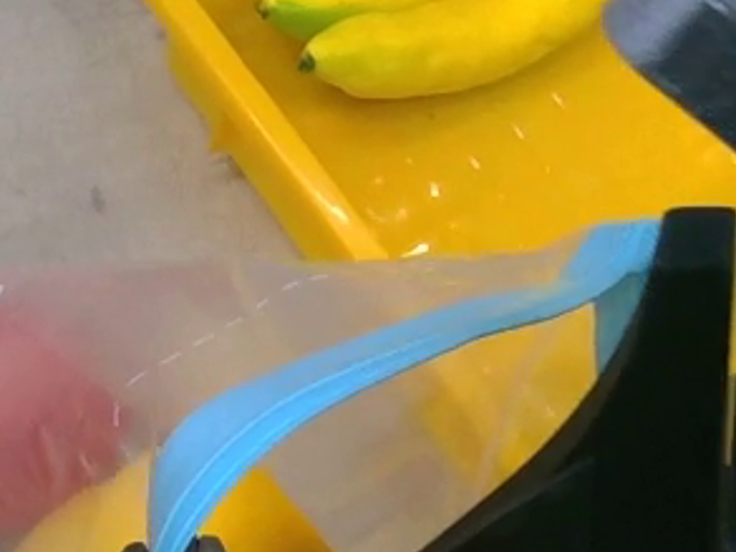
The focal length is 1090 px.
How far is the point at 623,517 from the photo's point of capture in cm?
18.2

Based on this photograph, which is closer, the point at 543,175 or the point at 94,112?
the point at 94,112

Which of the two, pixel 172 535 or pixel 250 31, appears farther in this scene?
pixel 250 31

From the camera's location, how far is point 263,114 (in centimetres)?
36.3

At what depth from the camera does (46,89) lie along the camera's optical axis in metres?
0.413

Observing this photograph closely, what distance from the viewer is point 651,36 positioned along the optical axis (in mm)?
98

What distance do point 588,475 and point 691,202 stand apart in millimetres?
311

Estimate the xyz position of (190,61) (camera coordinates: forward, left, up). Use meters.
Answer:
(0.406, 0.067, 0.079)

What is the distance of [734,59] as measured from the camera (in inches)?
3.81

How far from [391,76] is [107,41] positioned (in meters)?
0.115

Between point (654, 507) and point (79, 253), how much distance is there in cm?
26.3

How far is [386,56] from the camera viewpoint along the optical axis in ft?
1.327

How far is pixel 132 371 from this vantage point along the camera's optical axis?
0.374m

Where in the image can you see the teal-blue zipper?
[359,374]

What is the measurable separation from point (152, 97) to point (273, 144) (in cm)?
8.8

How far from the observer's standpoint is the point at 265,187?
40.5 cm

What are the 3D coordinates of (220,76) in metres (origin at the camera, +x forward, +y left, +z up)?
(0.365, 0.050, 0.066)
